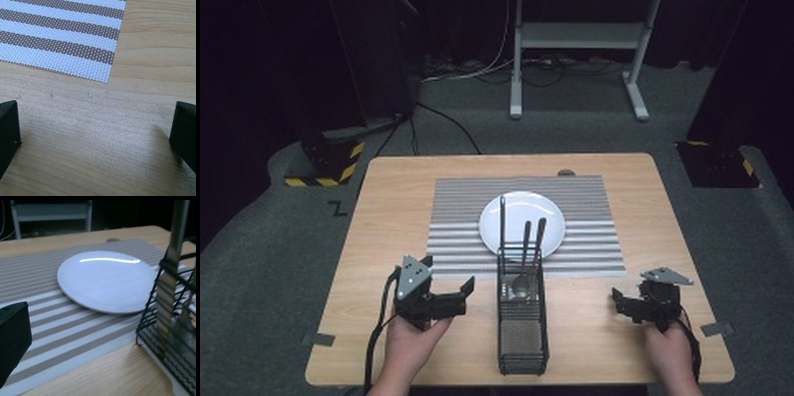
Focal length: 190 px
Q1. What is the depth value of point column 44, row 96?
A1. 11.3 centimetres

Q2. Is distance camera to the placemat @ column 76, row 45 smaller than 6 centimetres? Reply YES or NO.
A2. NO

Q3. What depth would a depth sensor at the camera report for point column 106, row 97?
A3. 11.6 centimetres

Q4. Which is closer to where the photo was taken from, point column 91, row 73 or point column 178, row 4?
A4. point column 91, row 73

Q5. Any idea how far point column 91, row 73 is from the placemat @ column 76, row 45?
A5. 2.5 centimetres

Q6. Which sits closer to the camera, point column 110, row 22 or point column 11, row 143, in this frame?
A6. point column 11, row 143

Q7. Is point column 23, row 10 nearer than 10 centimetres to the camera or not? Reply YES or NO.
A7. NO

